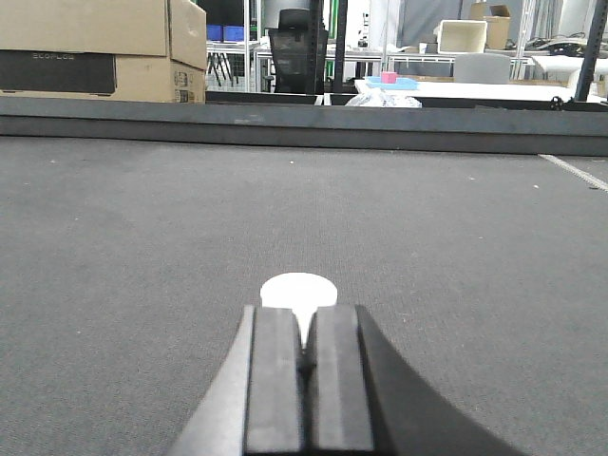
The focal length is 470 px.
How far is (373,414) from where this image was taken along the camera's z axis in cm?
7.7

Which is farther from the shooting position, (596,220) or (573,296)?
(596,220)

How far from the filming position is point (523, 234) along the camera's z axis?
1.829 ft

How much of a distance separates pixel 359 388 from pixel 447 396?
0.815ft

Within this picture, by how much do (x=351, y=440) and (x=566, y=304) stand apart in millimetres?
409

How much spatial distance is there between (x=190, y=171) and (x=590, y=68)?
1562 mm

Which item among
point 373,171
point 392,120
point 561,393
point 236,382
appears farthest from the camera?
point 392,120

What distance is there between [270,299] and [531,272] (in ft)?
1.18

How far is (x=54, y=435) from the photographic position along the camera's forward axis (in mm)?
267

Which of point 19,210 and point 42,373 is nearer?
point 42,373

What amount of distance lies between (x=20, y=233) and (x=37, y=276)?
12.4 centimetres

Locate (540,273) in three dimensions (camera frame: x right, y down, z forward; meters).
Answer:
(0.234, 0.060, 0.467)

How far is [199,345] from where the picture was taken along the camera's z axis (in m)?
0.34

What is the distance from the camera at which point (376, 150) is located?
0.89 meters

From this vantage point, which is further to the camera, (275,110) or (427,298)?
(275,110)

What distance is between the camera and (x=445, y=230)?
1.828ft

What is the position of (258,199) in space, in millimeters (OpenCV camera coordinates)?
(-59, -17, 630)

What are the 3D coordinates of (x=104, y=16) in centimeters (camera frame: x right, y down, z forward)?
(-36.9, -36.5, 88.1)

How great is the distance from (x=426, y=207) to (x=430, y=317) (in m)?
0.26

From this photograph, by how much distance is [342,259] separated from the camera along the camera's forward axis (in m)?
0.47

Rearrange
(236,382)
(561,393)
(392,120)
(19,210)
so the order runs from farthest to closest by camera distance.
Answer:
(392,120) → (19,210) → (561,393) → (236,382)

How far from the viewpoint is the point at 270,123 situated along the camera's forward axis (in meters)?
0.91

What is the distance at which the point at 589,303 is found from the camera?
0.42 meters
